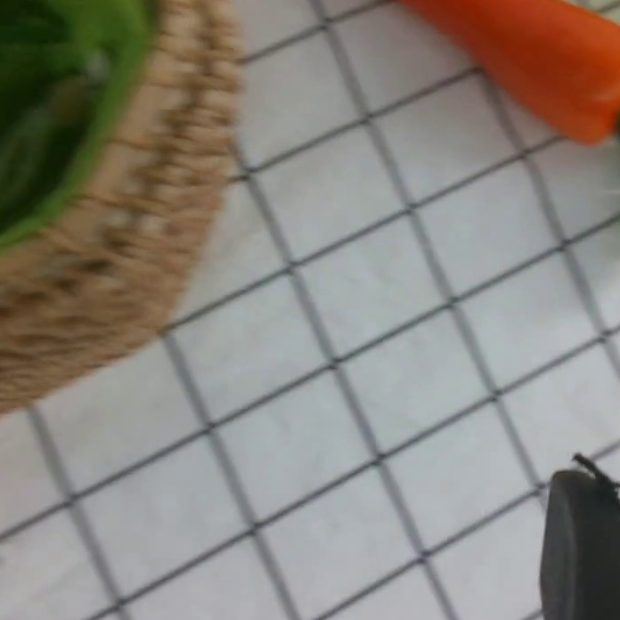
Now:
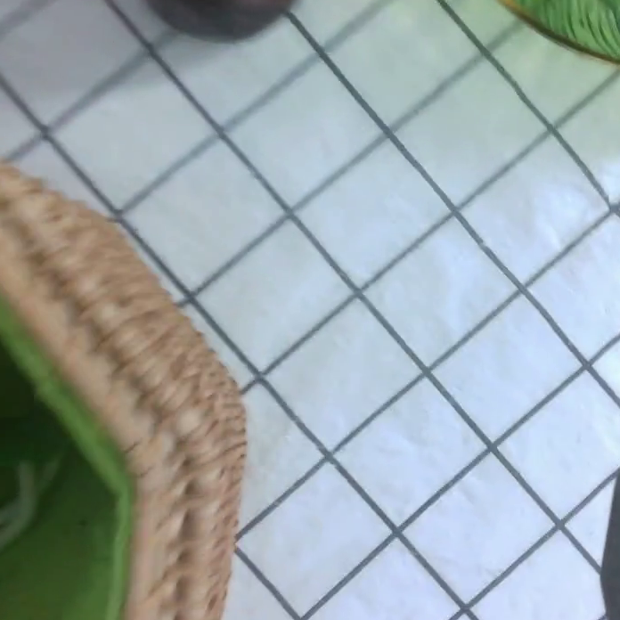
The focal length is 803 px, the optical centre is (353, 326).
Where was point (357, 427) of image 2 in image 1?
[328, 246]
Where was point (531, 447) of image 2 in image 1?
[488, 312]
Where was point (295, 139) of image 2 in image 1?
out of view
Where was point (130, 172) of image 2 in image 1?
out of view
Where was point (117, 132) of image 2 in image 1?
out of view
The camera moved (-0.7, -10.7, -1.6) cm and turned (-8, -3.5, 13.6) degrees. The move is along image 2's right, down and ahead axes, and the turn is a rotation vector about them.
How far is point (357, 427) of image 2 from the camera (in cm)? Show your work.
Same point in image 1: (328, 246)
Lens distortion: small
Corrected for the turn = (328, 246) rotated by (8, 3.5, -13.6) degrees = (345, 134)
Shift in y = 134 − 427 = -293 px
Pixels from centre = 134 − 326 = -192 px
Depth = (focal length × move down − pixels from centre × move ahead) / shift = (803 × (-10.7) − (-192) × (-1.6)) / (-293) = (-8592.1 − 307.2) / (-293) = -8899.3 / (-293) = 30.4 cm
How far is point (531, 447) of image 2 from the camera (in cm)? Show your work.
Same point in image 1: (488, 312)
Lens distortion: small
Corrected for the turn = (488, 312) rotated by (8, 3.5, -13.6) degrees = (520, 161)
Shift in y = 161 − 447 = -286 px
Pixels from centre = 161 − 326 = -165 px
Depth = (focal length × move down − pixels from centre × move ahead) / shift = (803 × (-10.7) − (-165) × (-1.6)) / (-286) = (-8592.1 − 264) / (-286) = -8856.1 / (-286) = 31.0 cm
